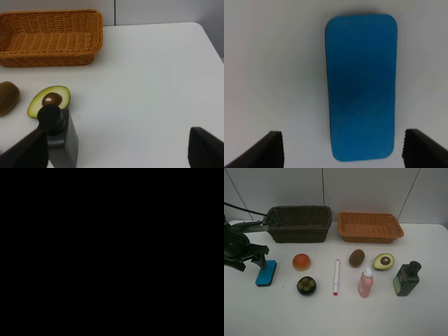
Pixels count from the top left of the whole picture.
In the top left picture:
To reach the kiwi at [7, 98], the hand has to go left.
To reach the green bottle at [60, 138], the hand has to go left.
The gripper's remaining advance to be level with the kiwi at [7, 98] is 0.31m.
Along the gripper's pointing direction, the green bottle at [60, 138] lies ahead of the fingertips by 0.15m.
